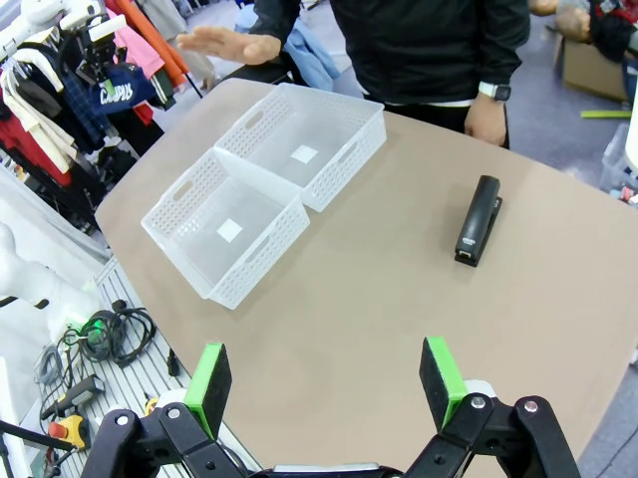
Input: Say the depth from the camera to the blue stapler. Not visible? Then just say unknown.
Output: unknown
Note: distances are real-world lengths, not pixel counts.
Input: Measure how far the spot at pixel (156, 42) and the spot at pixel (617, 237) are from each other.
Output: 214.5 cm.
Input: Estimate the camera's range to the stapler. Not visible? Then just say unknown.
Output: 43.5 cm.
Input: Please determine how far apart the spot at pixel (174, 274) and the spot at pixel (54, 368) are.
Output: 63.7 cm.
